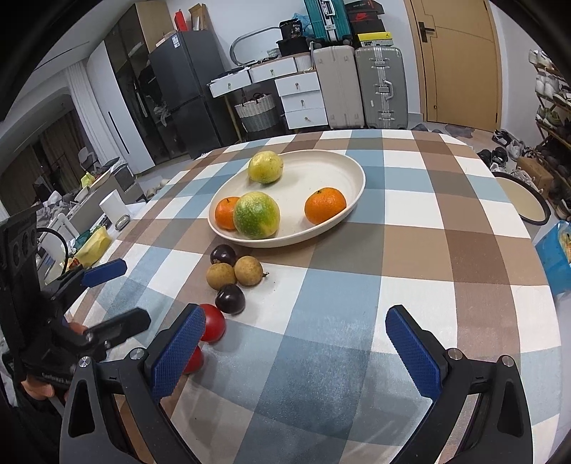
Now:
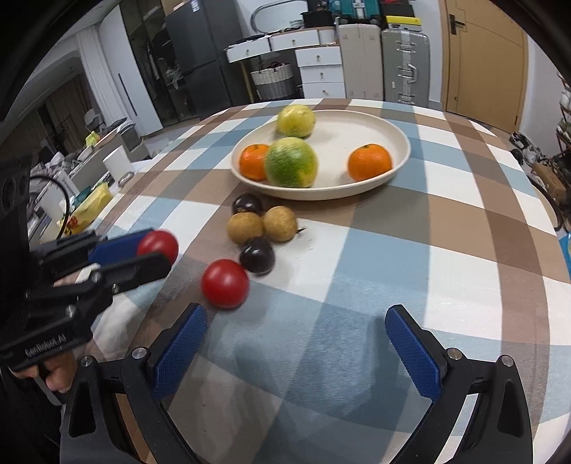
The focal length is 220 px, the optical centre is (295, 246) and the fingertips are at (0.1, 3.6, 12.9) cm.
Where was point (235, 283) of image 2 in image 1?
[214, 322]
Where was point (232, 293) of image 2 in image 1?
[212, 330]
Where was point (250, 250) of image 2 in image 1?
[223, 296]
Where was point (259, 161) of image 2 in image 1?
[230, 215]
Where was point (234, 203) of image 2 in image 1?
[212, 254]
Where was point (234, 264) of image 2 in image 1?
[212, 307]
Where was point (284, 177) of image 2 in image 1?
[249, 230]
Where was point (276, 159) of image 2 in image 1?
[241, 214]
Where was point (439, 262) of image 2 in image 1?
[390, 291]
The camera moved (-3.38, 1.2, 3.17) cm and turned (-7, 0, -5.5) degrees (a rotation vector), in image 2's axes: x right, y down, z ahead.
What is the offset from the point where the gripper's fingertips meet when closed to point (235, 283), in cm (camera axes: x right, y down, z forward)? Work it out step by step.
Same point in image 1: (214, 322)
Lens distortion: too large to triangulate
Estimated depth ≈ 13.6 cm
Right of the camera ≈ -3.9 cm
Down from the camera ≈ 2.4 cm
Offset = (right, down, depth) - fingertips = (-3.9, 2.4, 13.6) - (0.1, 3.6, 12.9) = (-4.0, -1.2, 0.7) cm
If I closed now, would that point be between the fingertips? maybe
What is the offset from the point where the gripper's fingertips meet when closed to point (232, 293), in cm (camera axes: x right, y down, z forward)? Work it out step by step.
Same point in image 1: (212, 330)
Lens distortion: too large to triangulate
Estimated depth ≈ 13.5 cm
Right of the camera ≈ -4.0 cm
Down from the camera ≈ 3.0 cm
Offset = (right, down, depth) - fingertips = (-4.0, 3.0, 13.5) - (0.1, 3.6, 12.9) = (-4.1, -0.6, 0.6) cm
If I closed now, would that point be between the fingertips? maybe
